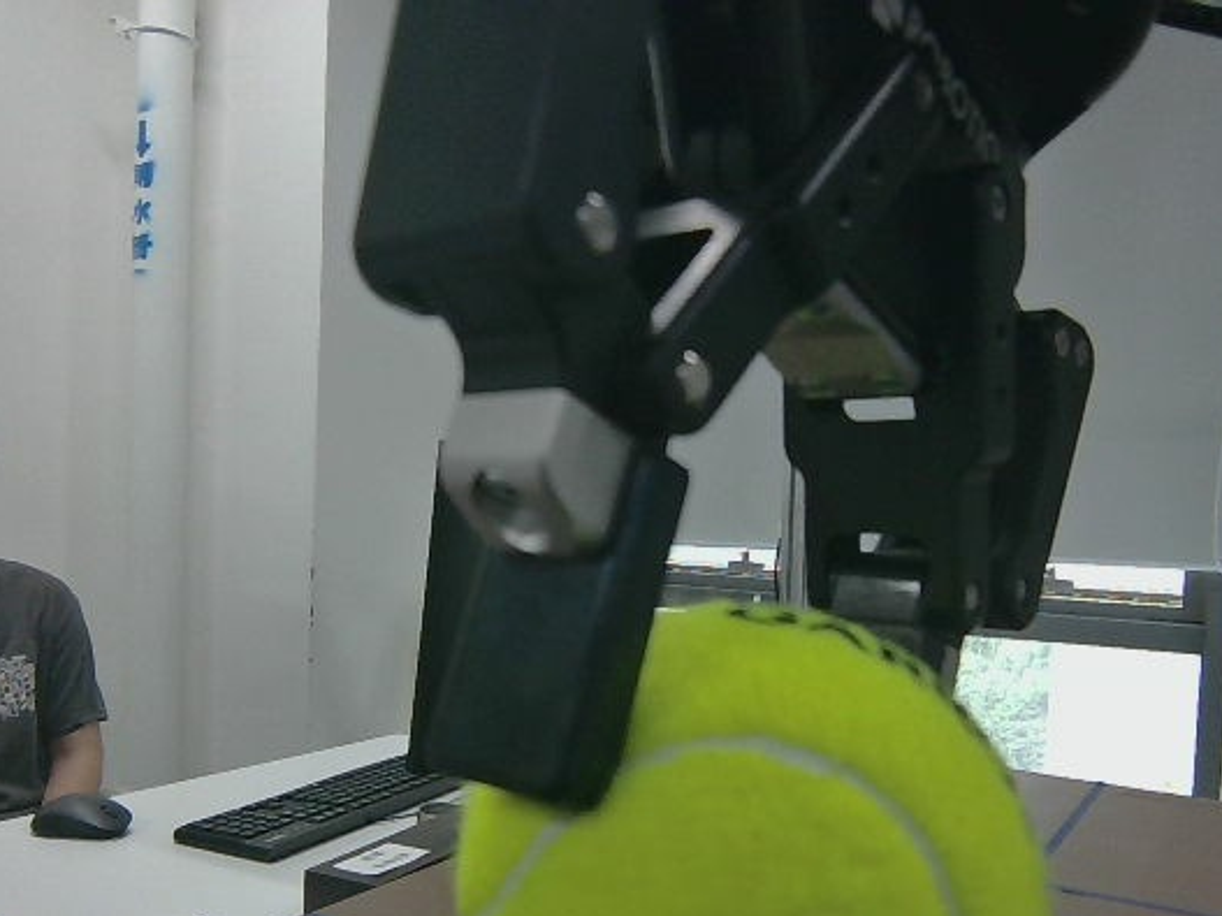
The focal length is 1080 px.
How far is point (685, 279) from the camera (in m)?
0.111
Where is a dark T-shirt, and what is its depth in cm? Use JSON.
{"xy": [1, 655], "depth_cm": 160.3}
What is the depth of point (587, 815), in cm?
10.5
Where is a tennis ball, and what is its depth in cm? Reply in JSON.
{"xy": [796, 914], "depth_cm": 9.8}
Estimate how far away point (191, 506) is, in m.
2.466
